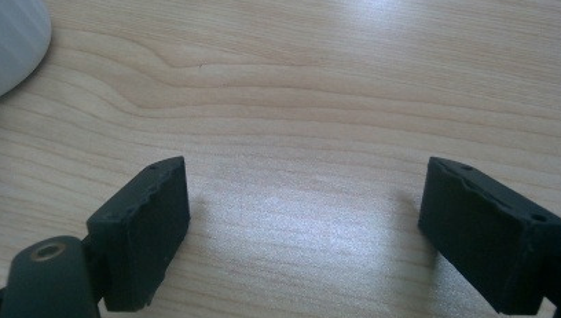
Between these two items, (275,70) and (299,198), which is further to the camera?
(275,70)

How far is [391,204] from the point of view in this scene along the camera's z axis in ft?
0.36

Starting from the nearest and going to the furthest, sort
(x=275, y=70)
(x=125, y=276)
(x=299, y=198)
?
(x=125, y=276) < (x=299, y=198) < (x=275, y=70)

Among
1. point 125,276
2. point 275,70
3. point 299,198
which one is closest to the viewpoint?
point 125,276

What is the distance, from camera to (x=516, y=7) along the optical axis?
0.16 metres

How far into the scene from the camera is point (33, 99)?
130 mm

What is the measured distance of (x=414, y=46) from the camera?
14.5 cm

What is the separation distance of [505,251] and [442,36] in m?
0.12

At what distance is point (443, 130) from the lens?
12.3cm

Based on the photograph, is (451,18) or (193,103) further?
(451,18)

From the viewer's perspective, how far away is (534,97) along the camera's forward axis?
5.17 inches

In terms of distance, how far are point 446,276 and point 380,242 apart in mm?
23

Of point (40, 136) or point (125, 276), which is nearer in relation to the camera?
point (125, 276)

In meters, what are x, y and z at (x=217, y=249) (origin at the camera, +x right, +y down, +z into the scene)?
(-0.021, 0.031, 0.101)

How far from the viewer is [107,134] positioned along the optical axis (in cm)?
12.2

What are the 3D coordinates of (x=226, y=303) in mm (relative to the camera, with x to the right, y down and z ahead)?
(-17, 45, 94)

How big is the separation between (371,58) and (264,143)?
0.07 metres

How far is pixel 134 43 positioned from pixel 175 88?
3.8 cm

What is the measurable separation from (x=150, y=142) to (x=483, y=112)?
140mm

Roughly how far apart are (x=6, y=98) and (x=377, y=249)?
0.545 feet

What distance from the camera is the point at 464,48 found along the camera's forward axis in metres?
0.14

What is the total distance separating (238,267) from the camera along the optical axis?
3.88 inches

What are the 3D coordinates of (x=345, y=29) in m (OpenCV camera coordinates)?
(0.033, -0.065, 0.150)
